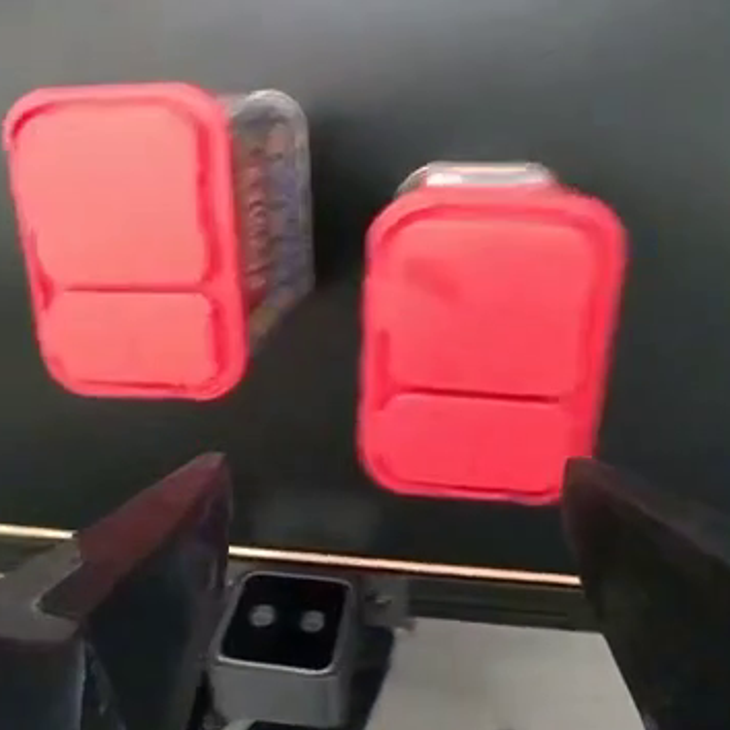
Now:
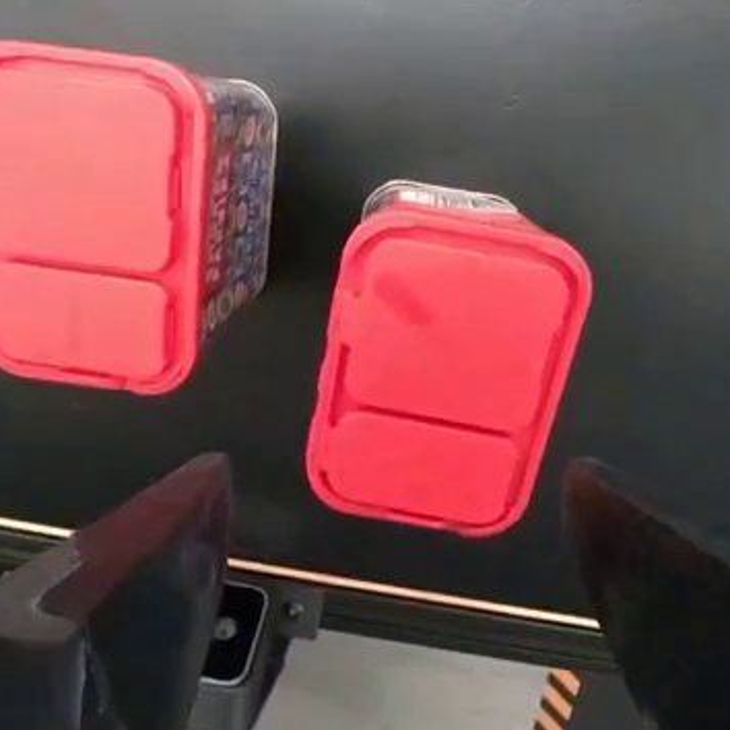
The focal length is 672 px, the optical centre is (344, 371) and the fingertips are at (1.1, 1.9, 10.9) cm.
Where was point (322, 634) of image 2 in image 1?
[420, 621]
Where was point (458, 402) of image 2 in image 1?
[500, 373]
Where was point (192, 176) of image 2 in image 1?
[220, 190]
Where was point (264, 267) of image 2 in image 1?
[311, 267]
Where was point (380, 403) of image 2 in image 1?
[423, 383]
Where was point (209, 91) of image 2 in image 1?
[227, 108]
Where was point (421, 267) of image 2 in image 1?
[447, 245]
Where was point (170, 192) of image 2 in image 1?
[200, 208]
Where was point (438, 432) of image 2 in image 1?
[484, 405]
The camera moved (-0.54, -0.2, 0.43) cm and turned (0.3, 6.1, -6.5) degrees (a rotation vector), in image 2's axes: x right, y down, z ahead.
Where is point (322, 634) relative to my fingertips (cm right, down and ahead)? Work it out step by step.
Same point in image 1: (420, 621)
Lens distortion: small
With the camera's turn undone = (420, 621) rotated by (-0.3, -6.1, 6.5) degrees = (320, 627)
Parallax in y = 627 - 634 = -7 px, too small to triangulate
Depth ≈ 26.0 cm
Right of the camera = (x - centre x) · depth / focal length = (322 - 344) · 26.0 / 672 = -0.9 cm
Down from the camera = (y - centre y) · depth / focal length = (634 - 371) · 26.0 / 672 = 10.2 cm
From the fingertips = (right, down, depth) - fingertips = (-0.9, 10.2, 26.0) - (1.1, 1.9, 10.9) = (-2.0, 8.3, 15.1) cm
Between the fingers? no
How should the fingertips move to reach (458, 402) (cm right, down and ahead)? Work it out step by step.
Same point in image 1: (500, 373)
Lens distortion: small
With the camera's turn undone = (500, 373) rotated by (-0.3, -6.1, 6.5) degrees = (425, 390)
Parallax in x = 425 - 458 = -33 px
Pixels from centre = 425 - 344 = 81 px
Depth = (focal length · move right - pixels from centre · move ahead) / parallax = (672 · (-0.54) - 81 · 0.43) / (-33) = (-362.88 - 34.83) / (-33) = -397.71 / (-33) = 12.1 cm
Right of the camera = (x - centre x) · depth / focal length = (458 - 344) · 12.1 / 672 = 2.1 cm
Down from the camera = (y - centre y) · depth / focal length = (402 - 371) · 12.1 / 672 = 0.6 cm
From the fingertips = (right, down, depth) - fingertips = (2.1, 0.6, 12.1) - (1.1, 1.9, 10.9) = (1.0, -1.3, 1.2) cm
Between the fingers? no
